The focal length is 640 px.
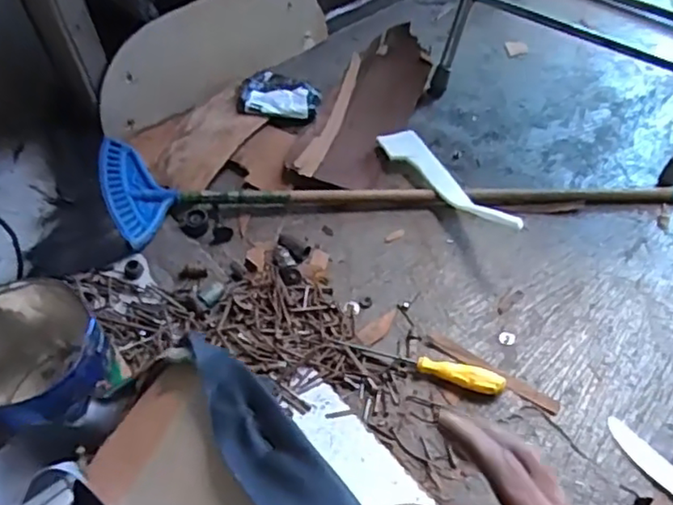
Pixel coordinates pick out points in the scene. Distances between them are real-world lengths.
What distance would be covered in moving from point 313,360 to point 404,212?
0.28 meters

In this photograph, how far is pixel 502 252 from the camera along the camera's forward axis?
892mm

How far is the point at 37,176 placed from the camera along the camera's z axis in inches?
38.83

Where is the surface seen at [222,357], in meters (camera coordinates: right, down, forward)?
(-0.075, 0.070, 0.425)

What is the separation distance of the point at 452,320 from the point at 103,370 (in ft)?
1.40

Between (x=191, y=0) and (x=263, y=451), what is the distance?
0.90m

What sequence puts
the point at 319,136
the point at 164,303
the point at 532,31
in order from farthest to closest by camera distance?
the point at 532,31
the point at 319,136
the point at 164,303

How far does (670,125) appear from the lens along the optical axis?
1.05 m

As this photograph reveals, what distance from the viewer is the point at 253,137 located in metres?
1.03

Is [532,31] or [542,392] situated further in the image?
[532,31]

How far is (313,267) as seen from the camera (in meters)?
0.90

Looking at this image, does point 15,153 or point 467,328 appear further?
point 15,153

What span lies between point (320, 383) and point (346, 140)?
0.43 m

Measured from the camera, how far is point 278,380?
768 mm

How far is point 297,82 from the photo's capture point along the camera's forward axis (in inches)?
43.53

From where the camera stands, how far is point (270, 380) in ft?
2.52

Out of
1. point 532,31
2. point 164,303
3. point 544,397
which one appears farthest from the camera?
point 532,31

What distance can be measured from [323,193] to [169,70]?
0.34 m

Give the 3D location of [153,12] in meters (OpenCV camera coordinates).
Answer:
(-0.275, -0.358, 1.024)

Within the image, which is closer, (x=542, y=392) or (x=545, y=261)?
(x=542, y=392)

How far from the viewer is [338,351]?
0.80 m

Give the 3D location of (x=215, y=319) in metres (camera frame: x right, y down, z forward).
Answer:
(-0.152, 0.087, 0.821)

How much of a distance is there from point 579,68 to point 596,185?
270 millimetres
